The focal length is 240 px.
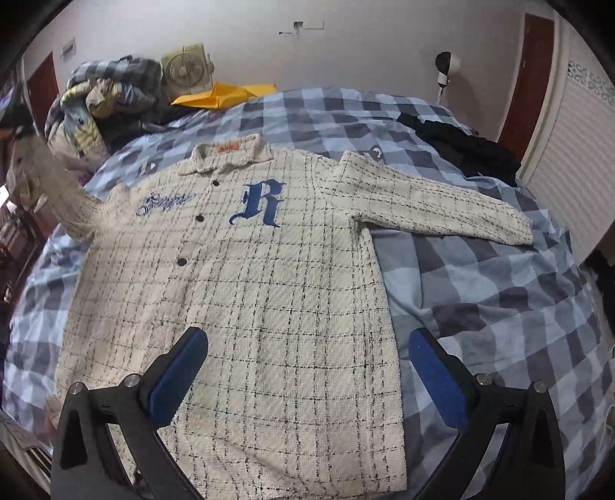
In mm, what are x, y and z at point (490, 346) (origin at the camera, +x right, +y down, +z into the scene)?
(277, 129, 264)

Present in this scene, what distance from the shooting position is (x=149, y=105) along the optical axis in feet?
4.226

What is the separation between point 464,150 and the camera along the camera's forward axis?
0.562m

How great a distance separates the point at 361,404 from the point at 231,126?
0.866 metres

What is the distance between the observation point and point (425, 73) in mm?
1555

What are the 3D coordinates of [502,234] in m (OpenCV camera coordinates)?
(0.444, -0.062, 0.403)

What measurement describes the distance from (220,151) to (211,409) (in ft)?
2.081

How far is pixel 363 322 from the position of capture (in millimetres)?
298

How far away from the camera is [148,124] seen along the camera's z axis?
2.653 ft

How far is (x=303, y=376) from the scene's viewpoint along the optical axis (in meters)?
0.262

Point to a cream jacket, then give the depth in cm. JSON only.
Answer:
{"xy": [261, 289], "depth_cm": 33.1}

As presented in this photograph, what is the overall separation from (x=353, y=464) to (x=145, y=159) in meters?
0.969

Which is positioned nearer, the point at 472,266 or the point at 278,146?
the point at 472,266

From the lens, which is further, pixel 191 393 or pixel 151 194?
pixel 151 194

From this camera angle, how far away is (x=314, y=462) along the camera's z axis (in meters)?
0.198

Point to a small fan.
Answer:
[188, 69]

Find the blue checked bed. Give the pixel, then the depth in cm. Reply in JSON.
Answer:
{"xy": [481, 308], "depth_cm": 30.3}

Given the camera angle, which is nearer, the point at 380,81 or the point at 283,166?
the point at 283,166

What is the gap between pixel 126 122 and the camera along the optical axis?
127.2cm

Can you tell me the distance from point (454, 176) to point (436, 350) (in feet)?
2.119

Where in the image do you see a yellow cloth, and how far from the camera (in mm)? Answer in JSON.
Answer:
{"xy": [227, 94], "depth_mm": 800}
